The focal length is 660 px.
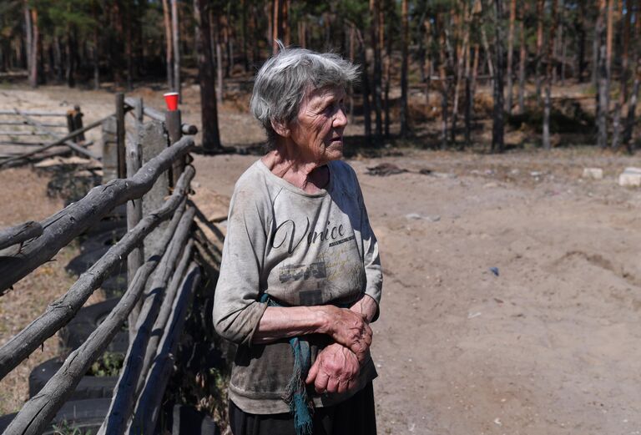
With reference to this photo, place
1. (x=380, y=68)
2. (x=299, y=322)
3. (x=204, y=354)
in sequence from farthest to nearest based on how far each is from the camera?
(x=380, y=68), (x=204, y=354), (x=299, y=322)

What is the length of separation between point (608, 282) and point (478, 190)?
5369mm

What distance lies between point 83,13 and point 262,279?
119 ft

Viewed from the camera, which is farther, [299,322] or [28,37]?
[28,37]

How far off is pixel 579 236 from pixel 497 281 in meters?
1.91

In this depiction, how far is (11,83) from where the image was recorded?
38500 millimetres

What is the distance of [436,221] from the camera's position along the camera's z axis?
9.47 metres

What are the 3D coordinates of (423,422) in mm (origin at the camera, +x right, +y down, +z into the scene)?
(643, 1281, 4141)

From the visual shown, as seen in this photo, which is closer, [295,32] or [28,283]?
[28,283]

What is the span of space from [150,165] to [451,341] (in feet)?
9.74

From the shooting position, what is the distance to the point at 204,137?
18.6 meters

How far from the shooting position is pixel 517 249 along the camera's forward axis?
7.86m

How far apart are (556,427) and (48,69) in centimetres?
5152

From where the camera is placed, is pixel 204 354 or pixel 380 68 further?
pixel 380 68

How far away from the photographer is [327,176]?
2254 millimetres

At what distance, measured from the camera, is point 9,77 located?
42.0 meters

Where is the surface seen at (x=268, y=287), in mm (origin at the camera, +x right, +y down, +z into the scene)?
(-164, 220, 2086)

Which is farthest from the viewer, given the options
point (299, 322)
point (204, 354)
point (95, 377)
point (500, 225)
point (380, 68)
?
point (380, 68)

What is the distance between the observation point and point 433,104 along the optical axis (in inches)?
1372

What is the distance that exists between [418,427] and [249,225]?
2578 millimetres

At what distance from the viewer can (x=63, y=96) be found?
3103cm

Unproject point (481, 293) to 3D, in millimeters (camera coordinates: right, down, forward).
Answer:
(1602, 757, 6617)

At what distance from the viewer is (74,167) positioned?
12.4 m
